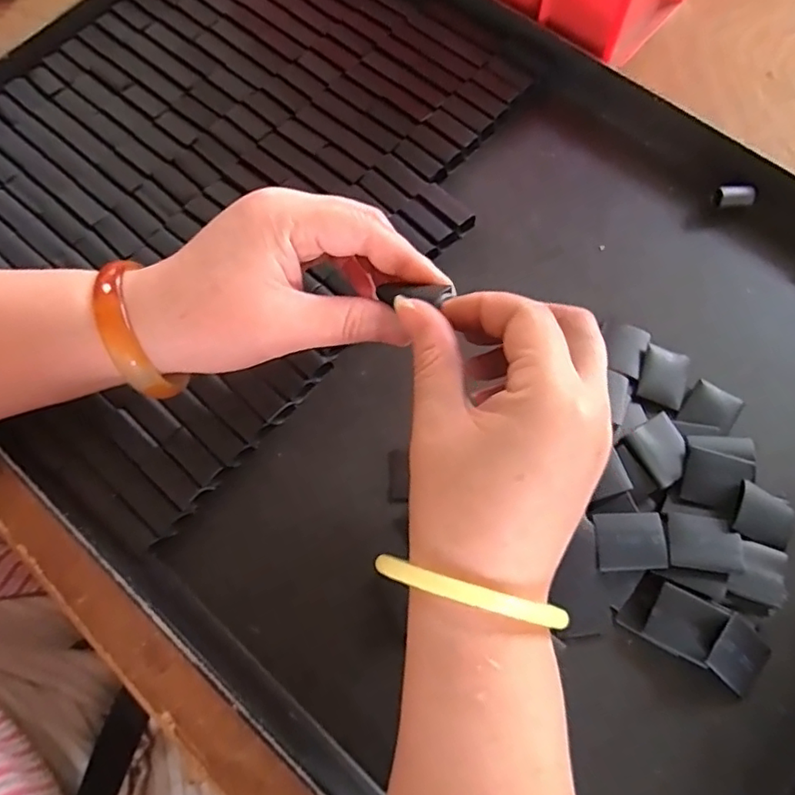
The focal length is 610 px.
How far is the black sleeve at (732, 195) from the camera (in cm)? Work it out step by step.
Endpoints: (713, 197), (756, 196)
True span ≈ 2.5 cm
Span in the image = √((756 - 713)² + (197 - 196)²) = 43 px
Depth = focal length · true span / span in the image = 610 · 2.5 / 43 = 35.5 cm
